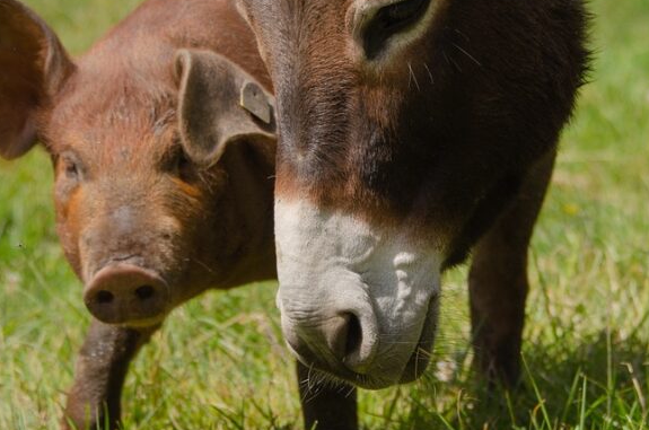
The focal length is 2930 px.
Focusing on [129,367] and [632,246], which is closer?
[129,367]

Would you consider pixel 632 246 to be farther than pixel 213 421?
Yes

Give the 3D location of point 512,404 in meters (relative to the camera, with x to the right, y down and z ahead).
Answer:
(0.45, 0.46, 7.05)

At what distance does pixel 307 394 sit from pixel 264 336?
1565 mm

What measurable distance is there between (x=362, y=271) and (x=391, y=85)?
33cm

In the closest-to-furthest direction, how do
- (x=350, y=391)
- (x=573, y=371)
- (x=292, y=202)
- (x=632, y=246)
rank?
(x=292, y=202) < (x=350, y=391) < (x=573, y=371) < (x=632, y=246)

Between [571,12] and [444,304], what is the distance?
1401 mm

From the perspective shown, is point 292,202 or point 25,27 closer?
point 292,202

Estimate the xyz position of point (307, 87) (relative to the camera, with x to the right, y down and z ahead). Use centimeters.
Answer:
(-3, -22, 515)

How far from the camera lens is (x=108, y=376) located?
666 centimetres

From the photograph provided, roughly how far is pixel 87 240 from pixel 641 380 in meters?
1.80

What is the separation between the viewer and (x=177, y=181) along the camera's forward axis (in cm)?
603

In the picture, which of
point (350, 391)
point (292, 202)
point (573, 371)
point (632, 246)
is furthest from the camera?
point (632, 246)

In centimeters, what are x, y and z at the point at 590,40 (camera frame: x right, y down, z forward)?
(53, -35, 587)

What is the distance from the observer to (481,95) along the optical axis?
542 centimetres

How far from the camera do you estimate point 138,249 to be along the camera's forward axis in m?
5.77

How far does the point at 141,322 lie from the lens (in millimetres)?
5864

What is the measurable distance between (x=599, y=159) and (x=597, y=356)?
365cm

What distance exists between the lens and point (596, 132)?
1165 centimetres

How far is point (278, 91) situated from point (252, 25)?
22cm

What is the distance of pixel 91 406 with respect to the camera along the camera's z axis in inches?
263

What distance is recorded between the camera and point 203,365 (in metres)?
7.56

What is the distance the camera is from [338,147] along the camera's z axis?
513 centimetres
